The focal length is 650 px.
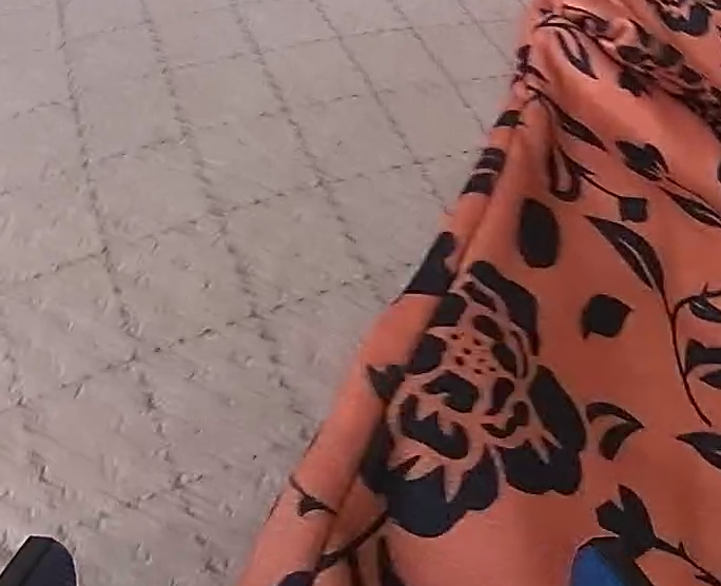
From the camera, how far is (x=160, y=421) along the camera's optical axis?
15.1cm

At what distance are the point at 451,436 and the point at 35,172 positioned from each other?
148 millimetres

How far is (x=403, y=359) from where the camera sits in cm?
15.1

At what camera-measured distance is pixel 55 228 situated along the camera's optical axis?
0.572 feet

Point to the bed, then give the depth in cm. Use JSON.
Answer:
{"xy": [5, 168], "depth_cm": 18.3}

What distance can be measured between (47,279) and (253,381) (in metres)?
0.066

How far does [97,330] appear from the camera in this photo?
16.0cm

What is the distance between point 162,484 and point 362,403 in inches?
2.04

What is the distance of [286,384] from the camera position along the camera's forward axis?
161 millimetres

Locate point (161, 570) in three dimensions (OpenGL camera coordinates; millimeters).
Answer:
(-46, -64, -136)

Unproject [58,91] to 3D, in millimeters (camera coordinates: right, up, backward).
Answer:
(-105, 74, -204)

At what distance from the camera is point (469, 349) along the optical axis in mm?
154

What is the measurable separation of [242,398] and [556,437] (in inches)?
3.08

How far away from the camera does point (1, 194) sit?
177 mm

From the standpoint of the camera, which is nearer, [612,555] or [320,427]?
[612,555]

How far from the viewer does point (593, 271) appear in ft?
0.605

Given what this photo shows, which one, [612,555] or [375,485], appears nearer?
[612,555]
